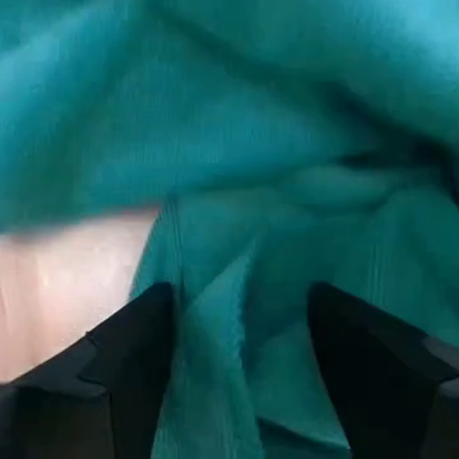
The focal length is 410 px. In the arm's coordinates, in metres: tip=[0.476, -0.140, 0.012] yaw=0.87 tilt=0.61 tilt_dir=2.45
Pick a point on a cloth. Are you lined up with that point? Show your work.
Cloth: pixel (361, 140)
Spot straight below the gripper: (245, 305)
Error right in the image ≈ 0.032 m
Error up in the image ≈ 0.044 m
Image right, in the arm's axes = (cos(yaw), sin(yaw)) = (cos(0.87), sin(0.87)) = (0.645, 0.764)
Image up, in the arm's axes = (-sin(yaw), cos(yaw)) = (-0.764, 0.645)
Move = error right · image right + error up · image up = 0.032 · (0.645, 0.764) + 0.044 · (-0.764, 0.645) = (-0.013, 0.053) m
New position = tip + move = (0.476, -0.140) + (-0.013, 0.053) = (0.463, -0.087) m
Distance to move = √((-0.013)² + 0.053²) = 0.055 m
Lined up (within 0.02 m)? 0.055 ≥ 0.02, so no
